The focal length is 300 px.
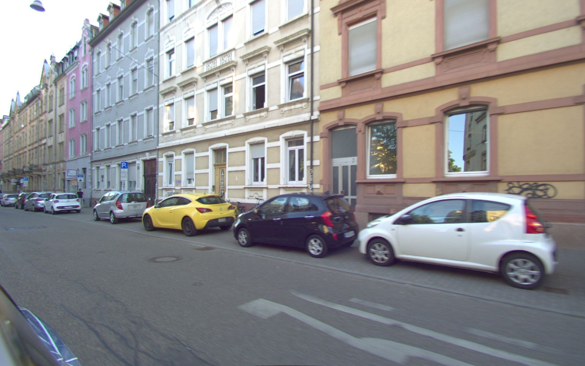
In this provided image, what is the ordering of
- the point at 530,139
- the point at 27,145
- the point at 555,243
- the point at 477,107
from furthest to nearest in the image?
the point at 27,145 → the point at 477,107 → the point at 530,139 → the point at 555,243

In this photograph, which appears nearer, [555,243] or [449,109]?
[555,243]

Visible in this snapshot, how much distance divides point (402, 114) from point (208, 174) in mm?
11012

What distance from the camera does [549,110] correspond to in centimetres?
773

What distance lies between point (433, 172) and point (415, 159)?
68 centimetres

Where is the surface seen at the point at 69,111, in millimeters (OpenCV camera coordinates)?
(-25164, -7863, 35037)

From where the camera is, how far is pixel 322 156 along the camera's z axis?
1220 cm

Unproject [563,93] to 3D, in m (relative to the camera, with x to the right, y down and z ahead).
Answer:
(6.85, -2.15, 7.56)

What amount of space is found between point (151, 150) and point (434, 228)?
20.2 m

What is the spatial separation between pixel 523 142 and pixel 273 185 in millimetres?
9114

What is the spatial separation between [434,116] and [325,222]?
533 centimetres

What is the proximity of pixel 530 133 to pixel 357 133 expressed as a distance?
4.98m

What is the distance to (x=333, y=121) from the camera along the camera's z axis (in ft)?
39.0

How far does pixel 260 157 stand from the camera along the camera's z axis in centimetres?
1496

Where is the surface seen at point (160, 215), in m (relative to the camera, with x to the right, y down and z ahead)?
(-4.79, 1.22, 11.43)

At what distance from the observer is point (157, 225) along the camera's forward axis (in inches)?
458

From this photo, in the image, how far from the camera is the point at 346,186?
38.6ft

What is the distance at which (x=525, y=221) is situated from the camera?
4.74 m

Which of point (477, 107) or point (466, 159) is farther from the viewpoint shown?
point (466, 159)

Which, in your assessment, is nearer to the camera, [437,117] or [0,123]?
[437,117]

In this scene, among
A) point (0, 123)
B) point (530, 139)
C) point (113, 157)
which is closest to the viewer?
point (530, 139)

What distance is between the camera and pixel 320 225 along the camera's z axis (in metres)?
6.99

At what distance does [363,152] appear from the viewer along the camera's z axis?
1105cm
